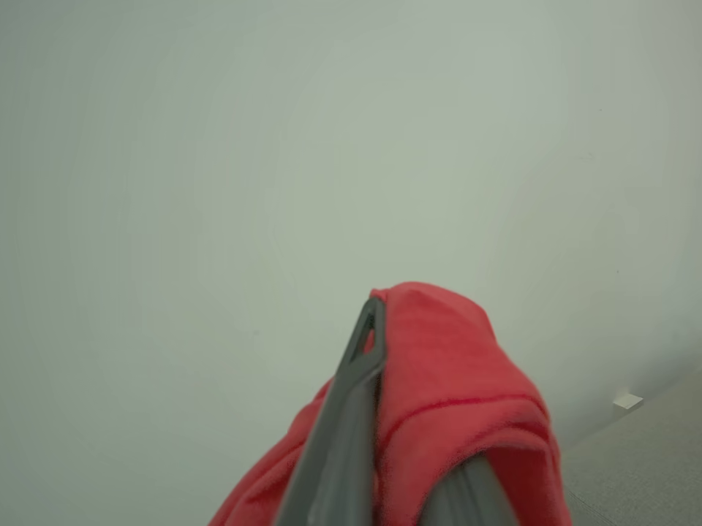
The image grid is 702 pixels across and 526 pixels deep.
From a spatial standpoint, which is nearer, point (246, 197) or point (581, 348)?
point (246, 197)

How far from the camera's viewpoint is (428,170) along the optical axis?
630 mm

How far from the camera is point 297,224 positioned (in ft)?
1.862

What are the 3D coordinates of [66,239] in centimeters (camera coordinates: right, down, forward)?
(-36.2, -2.9, 47.6)

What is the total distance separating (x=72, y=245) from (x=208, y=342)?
0.214 meters

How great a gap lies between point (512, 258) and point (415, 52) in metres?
0.428

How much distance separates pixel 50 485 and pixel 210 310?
1.055 ft

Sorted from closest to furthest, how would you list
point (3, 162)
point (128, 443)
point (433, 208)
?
point (3, 162), point (128, 443), point (433, 208)

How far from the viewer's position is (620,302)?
841 millimetres

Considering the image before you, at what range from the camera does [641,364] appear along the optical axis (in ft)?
2.951

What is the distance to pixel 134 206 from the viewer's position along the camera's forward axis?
0.496m

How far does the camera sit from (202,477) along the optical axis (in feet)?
1.821

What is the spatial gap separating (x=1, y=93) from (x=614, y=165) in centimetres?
108.3

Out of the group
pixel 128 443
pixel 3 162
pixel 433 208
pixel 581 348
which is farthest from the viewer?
pixel 581 348

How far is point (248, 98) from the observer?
1.722 ft

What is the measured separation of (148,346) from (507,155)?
69.7cm

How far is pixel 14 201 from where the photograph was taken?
1.487 ft

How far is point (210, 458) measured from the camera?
0.556m

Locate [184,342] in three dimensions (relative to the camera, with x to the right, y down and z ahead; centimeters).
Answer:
(-24.1, 11.6, 53.2)

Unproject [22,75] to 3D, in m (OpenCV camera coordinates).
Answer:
(-0.391, -0.224, 0.442)

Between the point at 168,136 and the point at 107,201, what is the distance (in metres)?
0.116

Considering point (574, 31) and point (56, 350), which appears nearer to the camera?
point (56, 350)

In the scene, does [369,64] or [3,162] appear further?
[369,64]
